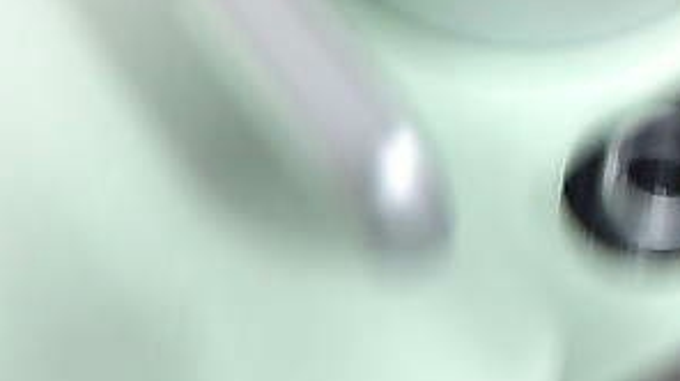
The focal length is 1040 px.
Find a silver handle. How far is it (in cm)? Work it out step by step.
Pixel: (359, 129)
Edges: (263, 69), (336, 17)
Apparent size = √((336 - 263)² + (69 - 17)²) = 90 px
Real size ≈ 2.2 cm
Depth = focal length · real size / apparent size = 1040 · 2.2 / 90 = 25.4 cm
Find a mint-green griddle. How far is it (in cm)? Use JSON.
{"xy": [5, 226], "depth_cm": 28.1}
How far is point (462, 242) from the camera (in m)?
0.27
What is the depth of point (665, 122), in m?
0.31
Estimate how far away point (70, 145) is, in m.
0.29
